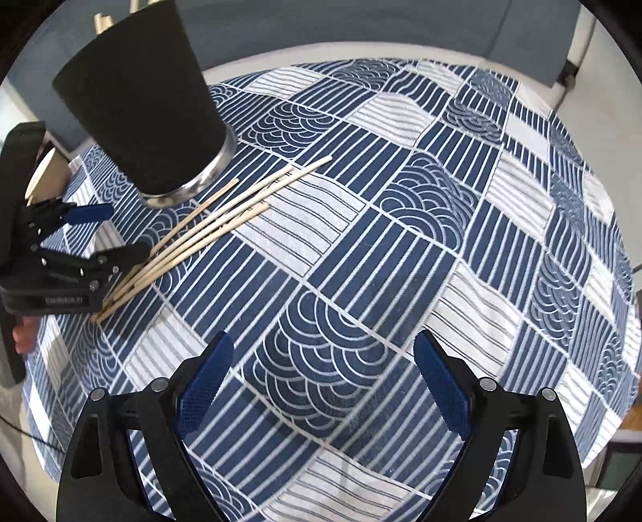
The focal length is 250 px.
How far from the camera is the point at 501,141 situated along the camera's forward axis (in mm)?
195

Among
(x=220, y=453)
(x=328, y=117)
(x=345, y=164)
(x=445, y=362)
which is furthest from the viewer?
(x=328, y=117)

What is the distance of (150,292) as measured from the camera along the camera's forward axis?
0.162m

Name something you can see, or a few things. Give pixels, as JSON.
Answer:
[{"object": "cup", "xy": [44, 177]}]

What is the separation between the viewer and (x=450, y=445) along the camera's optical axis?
113 mm

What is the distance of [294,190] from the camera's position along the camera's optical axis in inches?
7.16

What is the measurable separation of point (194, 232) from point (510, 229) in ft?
0.848

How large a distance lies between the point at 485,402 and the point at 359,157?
19.0cm

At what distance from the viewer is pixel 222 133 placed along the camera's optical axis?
7.37 inches

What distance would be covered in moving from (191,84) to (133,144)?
0.060 m

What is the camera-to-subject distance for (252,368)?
0.141 metres

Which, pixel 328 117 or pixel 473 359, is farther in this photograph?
pixel 328 117

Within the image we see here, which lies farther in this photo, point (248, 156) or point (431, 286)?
point (248, 156)

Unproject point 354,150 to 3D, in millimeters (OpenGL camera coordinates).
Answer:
(29, 99, -192)

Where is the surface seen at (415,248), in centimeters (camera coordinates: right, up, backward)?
(6.5, 1.3, -15.9)

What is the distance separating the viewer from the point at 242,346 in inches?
5.73

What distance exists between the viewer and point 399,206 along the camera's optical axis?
0.562ft

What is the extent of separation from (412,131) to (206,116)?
18.4cm
